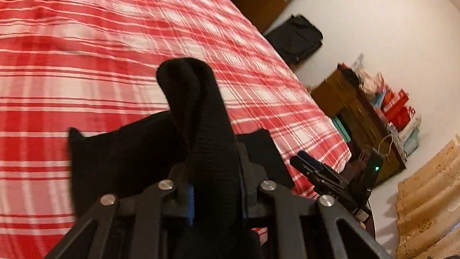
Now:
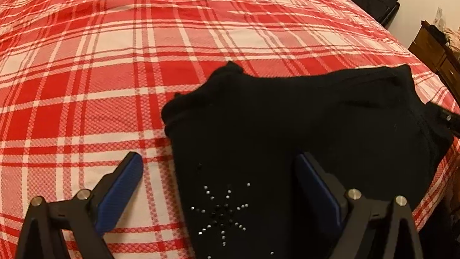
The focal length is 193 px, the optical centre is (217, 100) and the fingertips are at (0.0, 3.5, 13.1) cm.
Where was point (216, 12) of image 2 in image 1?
[140, 66]
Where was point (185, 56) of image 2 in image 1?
[117, 110]
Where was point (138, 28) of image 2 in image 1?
[86, 79]
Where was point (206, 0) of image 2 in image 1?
[134, 51]
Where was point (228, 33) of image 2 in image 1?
[145, 89]
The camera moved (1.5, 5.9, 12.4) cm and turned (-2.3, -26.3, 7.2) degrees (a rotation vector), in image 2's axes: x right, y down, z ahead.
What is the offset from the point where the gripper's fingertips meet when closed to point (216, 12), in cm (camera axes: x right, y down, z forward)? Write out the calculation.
In image 1: (140, 66)
Lens distortion: too large to triangulate
Depth: about 27.0 cm
Right of the camera: about -0.2 cm
Down from the camera: about -13.2 cm
Offset = (right, down, depth) - fingertips = (-0.2, -13.2, 27.0) - (0.0, 3.5, 13.1) = (-0.2, -16.7, 13.9) cm
Would closing now pinch that exact spot? no
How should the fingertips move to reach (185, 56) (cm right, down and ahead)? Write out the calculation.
In image 1: (117, 110)
Lens distortion: too large to triangulate
Depth: about 19.0 cm
Right of the camera = (x - centre x) * depth / focal length = (185 - 217) * 19.0 / 193 = -3.2 cm
Down from the camera = (y - centre y) * depth / focal length = (56 - 100) * 19.0 / 193 = -4.3 cm
Offset = (right, down, depth) - fingertips = (-3.2, -4.3, 19.0) - (0.0, 3.5, 13.1) = (-3.2, -7.8, 5.9) cm
Would closing now pinch that exact spot? no
